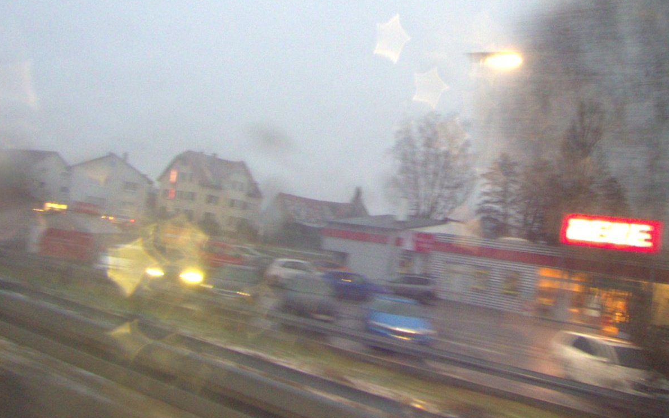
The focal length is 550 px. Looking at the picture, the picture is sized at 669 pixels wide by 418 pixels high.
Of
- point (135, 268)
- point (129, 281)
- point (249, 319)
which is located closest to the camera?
point (249, 319)

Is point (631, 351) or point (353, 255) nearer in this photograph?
point (631, 351)

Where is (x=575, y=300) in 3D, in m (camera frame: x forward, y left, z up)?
(4.71, -2.15, -0.79)

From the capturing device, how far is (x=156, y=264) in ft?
71.5

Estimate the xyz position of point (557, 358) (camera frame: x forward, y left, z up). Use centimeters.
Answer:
(1514, -644, -415)

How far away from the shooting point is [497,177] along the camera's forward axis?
5649 mm

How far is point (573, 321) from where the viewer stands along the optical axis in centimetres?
492

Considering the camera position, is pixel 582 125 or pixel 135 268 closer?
pixel 582 125

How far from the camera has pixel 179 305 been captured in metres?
19.4

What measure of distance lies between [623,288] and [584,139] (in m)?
1.40

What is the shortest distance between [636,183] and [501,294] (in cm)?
3379

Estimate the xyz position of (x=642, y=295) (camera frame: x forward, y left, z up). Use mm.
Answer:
(4718, -2804, -755)

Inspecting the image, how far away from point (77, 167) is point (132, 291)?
227ft

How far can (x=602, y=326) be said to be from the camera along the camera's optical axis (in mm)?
4894

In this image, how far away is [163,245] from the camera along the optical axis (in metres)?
49.3

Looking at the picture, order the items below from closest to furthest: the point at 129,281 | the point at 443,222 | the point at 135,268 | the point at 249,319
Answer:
the point at 249,319 → the point at 129,281 → the point at 135,268 → the point at 443,222

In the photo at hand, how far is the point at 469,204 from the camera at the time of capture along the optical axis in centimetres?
1417

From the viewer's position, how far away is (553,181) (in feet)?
16.2

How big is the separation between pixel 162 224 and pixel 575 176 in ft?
168

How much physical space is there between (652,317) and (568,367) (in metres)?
11.2

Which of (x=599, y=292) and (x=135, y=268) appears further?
(x=135, y=268)

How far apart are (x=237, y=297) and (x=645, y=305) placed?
16328mm

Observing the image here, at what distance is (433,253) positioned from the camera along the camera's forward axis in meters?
43.1
